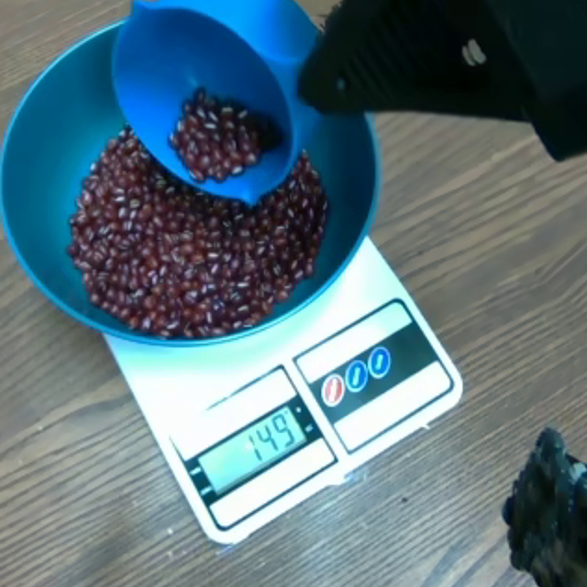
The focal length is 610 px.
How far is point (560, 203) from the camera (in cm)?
36.7
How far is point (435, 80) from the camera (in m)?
0.173
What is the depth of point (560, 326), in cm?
33.9
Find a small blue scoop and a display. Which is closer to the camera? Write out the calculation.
Small blue scoop: at (186, 38), depth ≈ 24.7 cm
Display: at (268, 439), depth ≈ 30.3 cm
Comparison: 24.7 < 30.3
Closer: small blue scoop
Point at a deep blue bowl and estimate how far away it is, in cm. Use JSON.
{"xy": [65, 121], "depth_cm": 30.2}
